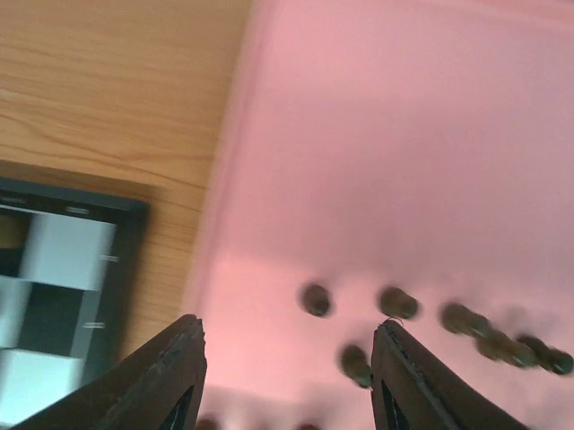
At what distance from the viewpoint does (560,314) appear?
188 mm

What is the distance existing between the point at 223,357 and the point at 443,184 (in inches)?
5.87

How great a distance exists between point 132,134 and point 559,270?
0.804ft

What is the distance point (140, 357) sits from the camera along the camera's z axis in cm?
6.6

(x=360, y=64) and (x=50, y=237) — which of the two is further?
(x=360, y=64)

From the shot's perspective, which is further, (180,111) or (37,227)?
(180,111)

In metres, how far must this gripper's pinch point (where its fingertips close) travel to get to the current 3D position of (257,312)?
0.088

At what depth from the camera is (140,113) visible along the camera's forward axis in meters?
0.192

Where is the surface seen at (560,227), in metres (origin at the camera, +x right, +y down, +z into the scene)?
(0.152, 0.007, 0.194)

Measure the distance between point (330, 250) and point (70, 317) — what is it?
5.10 inches

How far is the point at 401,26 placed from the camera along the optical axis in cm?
20.4

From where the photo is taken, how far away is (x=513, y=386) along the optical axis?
0.598 feet

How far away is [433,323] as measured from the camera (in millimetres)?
184

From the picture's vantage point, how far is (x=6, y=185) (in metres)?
0.168

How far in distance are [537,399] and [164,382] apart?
0.668 ft

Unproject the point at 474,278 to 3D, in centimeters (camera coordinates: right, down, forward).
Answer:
(10.1, 3.4, 18.8)

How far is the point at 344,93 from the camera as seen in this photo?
197mm

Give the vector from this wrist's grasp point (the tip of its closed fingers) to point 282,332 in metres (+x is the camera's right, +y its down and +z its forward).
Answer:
(-0.004, 0.027, 0.085)

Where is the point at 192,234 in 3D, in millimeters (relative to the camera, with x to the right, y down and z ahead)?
(-50, 10, 186)

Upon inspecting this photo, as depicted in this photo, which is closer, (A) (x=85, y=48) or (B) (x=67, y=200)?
(B) (x=67, y=200)

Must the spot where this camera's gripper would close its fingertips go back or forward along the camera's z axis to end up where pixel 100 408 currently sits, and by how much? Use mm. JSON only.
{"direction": "back", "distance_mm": 44}

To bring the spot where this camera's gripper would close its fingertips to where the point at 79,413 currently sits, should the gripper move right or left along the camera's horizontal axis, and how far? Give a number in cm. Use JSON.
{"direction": "left", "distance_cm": 3.1}

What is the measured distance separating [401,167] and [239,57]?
0.110m

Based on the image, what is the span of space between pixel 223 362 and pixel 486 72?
0.218 metres

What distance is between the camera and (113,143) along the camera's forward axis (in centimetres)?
18.9
